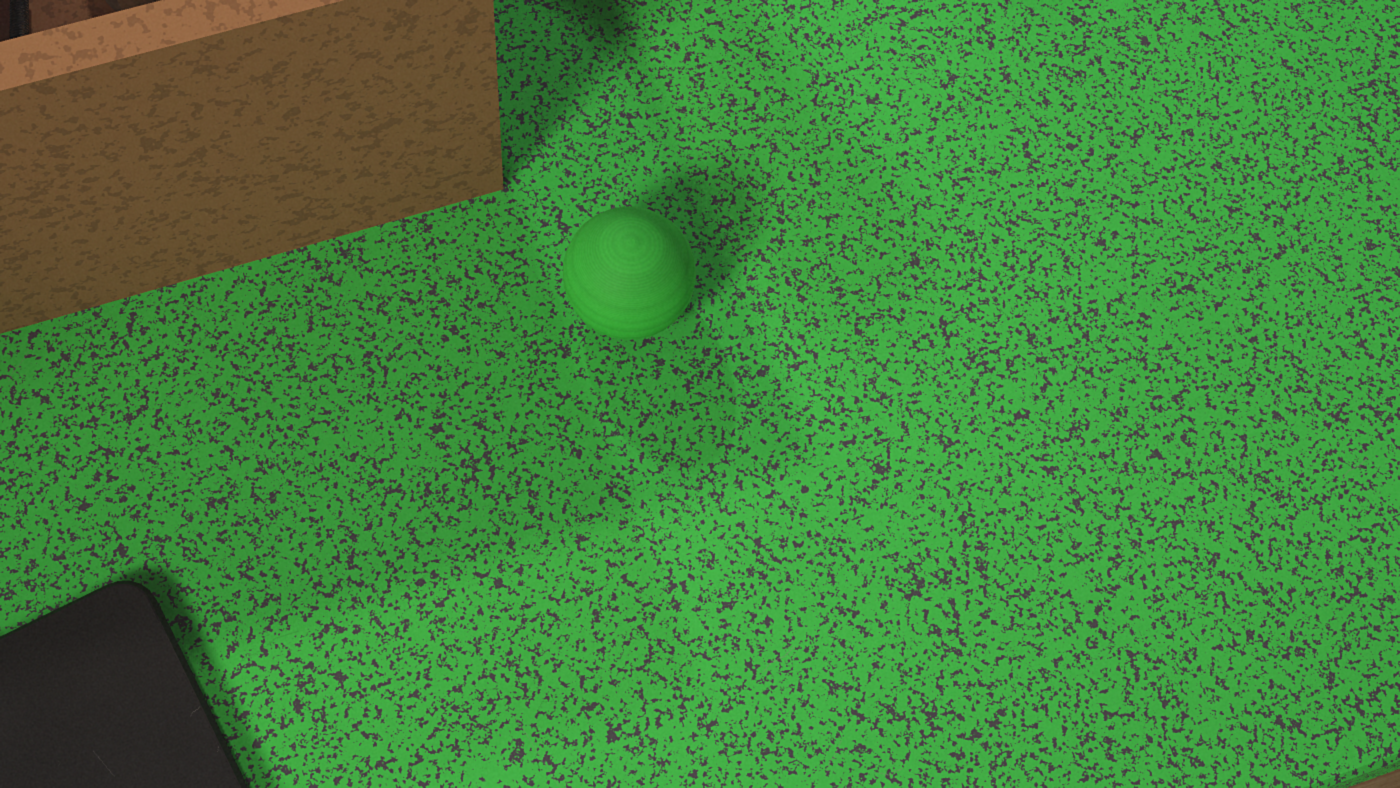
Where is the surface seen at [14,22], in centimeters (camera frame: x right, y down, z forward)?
(-21.6, -11.7, 62.7)

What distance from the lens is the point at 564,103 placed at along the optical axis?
64.0 cm

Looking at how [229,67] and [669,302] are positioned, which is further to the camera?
[669,302]

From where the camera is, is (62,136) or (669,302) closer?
(62,136)

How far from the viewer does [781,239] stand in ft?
2.051

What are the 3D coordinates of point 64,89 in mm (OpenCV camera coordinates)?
(-160, -77, 500)

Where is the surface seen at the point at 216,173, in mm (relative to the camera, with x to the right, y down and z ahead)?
(-136, -62, 559)

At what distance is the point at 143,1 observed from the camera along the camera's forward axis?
0.616m

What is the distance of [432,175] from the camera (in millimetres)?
603

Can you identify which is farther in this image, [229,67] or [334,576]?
[334,576]

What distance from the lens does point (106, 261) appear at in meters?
0.580

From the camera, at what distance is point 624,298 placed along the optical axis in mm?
577

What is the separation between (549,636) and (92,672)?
0.126m

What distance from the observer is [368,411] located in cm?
59.3

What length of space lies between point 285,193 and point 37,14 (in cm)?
12.4

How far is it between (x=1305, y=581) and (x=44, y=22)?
0.429 m

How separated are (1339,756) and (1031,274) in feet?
0.563

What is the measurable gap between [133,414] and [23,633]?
0.073 meters

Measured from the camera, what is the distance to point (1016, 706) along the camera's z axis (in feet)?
1.868

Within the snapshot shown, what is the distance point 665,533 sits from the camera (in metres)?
0.583

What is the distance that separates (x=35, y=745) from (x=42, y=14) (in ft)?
0.788
